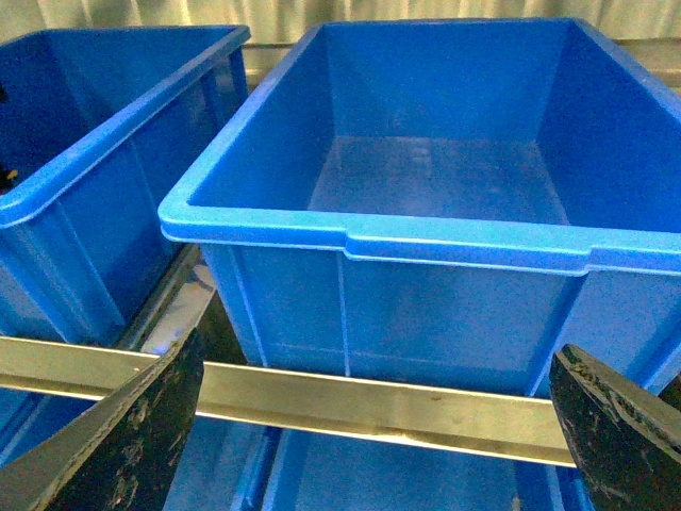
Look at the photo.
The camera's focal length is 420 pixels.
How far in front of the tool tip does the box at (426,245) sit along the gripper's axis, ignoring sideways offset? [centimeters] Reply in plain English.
To be level with the box at (426,245), the gripper must still advance 11.2 centimeters.

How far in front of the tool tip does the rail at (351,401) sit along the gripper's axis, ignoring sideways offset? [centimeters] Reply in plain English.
To be level with the rail at (351,401), the gripper must still advance 15.1 centimeters.

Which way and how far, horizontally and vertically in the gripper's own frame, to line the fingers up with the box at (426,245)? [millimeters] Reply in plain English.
To line the gripper up with the box at (426,245) in its own frame, it should move 34 millimeters to the right and 30 millimeters down.

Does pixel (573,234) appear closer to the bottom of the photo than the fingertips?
No.

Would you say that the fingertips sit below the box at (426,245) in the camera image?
Yes.

